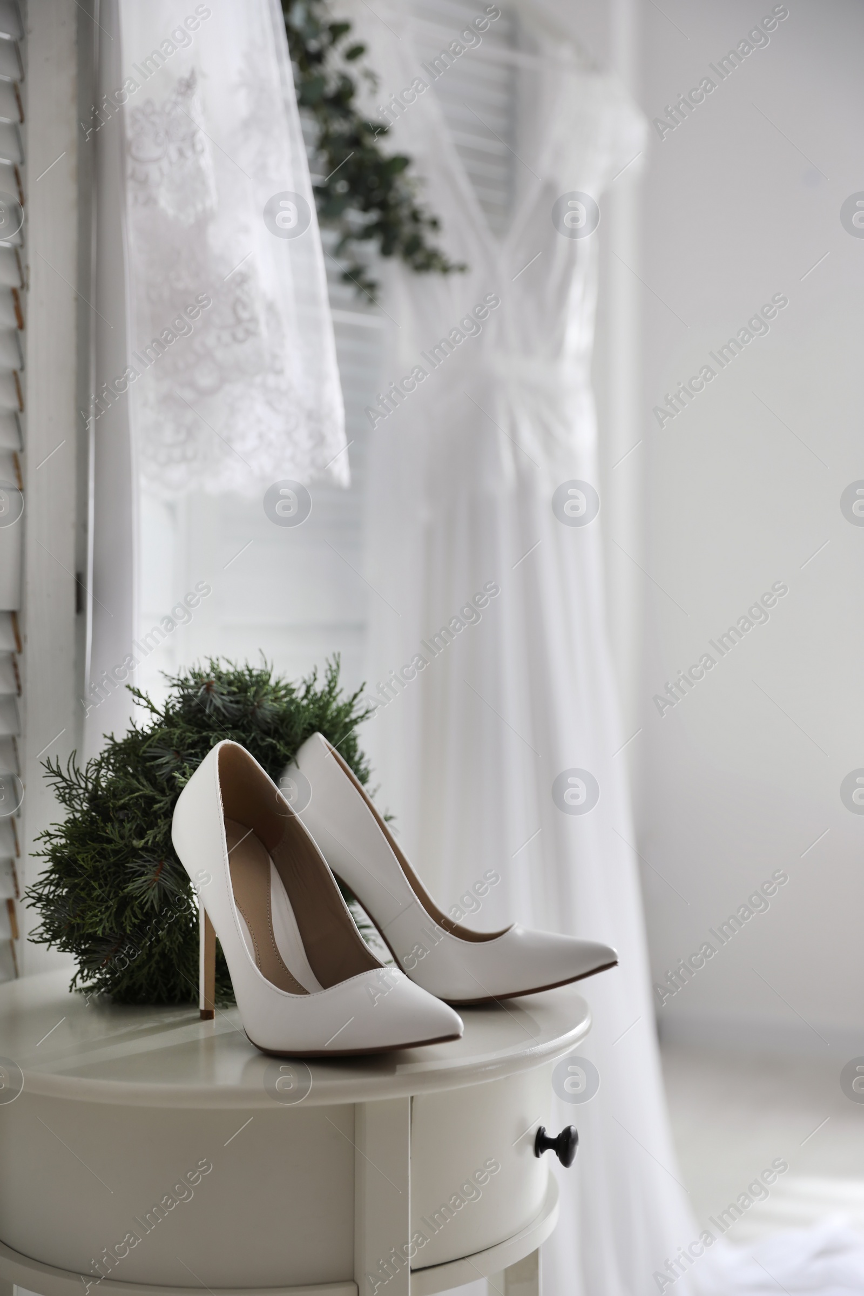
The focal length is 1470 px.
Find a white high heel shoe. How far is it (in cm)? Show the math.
Location: (413, 905)
Opposite edges: (287, 775), (535, 990)
Span in the image = sqrt((535 - 287)^2 + (990 - 775)^2) = 328 px
Actual span ≈ 20.4 cm
Depth = focal length * actual span / span in the image = 1470 * 20.4 / 328 = 91.4 cm
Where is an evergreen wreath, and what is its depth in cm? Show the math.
Location: (132, 824)
Opposite edges: (70, 988), (337, 656)
Span in the image = sqrt((337 - 70)^2 + (988 - 656)^2) = 426 px
Actual span ≈ 26.0 cm
Depth = focal length * actual span / span in the image = 1470 * 26.0 / 426 = 89.7 cm
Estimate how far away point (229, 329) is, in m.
1.040
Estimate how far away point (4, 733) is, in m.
1.038
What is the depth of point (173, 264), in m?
1.038
